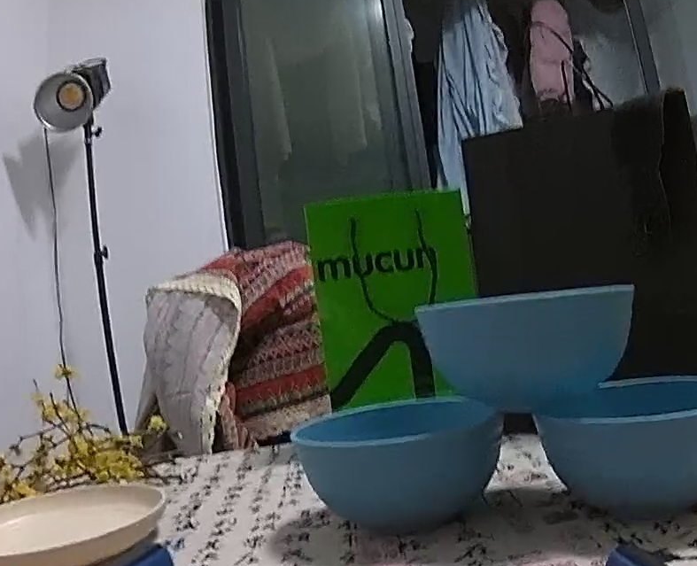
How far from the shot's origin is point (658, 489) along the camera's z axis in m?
0.34

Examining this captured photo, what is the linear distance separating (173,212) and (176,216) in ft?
0.07

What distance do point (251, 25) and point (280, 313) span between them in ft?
4.90

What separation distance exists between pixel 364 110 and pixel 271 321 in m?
1.29

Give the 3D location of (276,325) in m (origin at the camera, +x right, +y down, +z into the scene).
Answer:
(-0.141, 0.082, 1.291)

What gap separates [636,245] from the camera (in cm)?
60.6

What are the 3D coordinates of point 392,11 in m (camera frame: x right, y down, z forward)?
(0.149, -1.022, 2.320)

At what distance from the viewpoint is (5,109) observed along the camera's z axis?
1863 mm

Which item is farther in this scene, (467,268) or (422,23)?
(422,23)

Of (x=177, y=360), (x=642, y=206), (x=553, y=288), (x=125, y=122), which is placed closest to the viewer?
(x=642, y=206)

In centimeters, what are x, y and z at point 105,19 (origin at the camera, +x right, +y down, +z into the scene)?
(-89.7, -100.2, 219.9)

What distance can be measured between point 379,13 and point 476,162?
1.85m

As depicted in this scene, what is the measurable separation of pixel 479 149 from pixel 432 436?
0.42 m

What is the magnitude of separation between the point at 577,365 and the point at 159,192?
6.377 feet

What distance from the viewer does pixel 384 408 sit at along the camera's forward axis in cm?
52.8

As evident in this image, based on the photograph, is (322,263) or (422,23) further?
(422,23)

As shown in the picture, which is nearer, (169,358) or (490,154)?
(490,154)

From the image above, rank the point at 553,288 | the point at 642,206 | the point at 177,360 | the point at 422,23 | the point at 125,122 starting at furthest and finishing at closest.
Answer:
the point at 422,23
the point at 125,122
the point at 177,360
the point at 553,288
the point at 642,206

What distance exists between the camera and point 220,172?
2213 mm

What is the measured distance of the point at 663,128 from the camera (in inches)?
22.42

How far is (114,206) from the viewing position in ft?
6.92

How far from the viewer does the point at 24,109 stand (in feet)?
6.51

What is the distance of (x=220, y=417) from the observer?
3.609 feet
